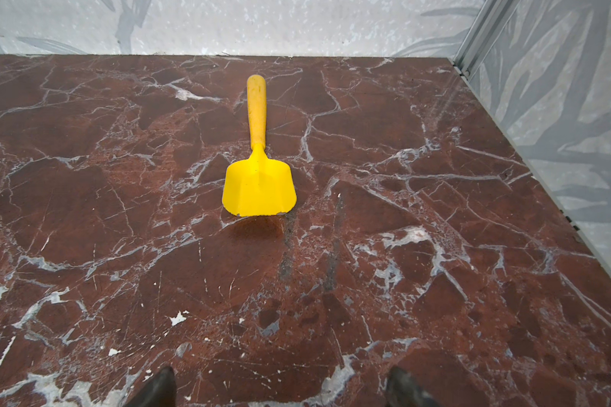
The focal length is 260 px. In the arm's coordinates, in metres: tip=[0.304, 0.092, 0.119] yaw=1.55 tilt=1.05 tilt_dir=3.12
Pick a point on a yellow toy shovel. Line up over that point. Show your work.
Yellow toy shovel: pixel (258, 185)
Going straight down, the gripper lands at: (274, 396)
Error right in the picture ≈ -0.017 m
Error up in the picture ≈ 0.177 m
Picture right, in the arm's axes = (cos(yaw), sin(yaw)) = (cos(1.55), sin(1.55)) = (0.021, 1.000)
Picture up, in the arm's axes = (-sin(yaw), cos(yaw)) = (-1.000, 0.021)
Move = error right × picture right + error up × picture up = -0.017 × (0.021, 1.000) + 0.177 × (-1.000, 0.021) = (-0.177, -0.013) m
New position = tip + move = (0.304, 0.092) + (-0.177, -0.013) = (0.127, 0.079) m
Distance to move = √((-0.177)² + (-0.013)²) = 0.177 m
Lined up before moving (within 0.02 m)? 0.177 ≥ 0.02, so no
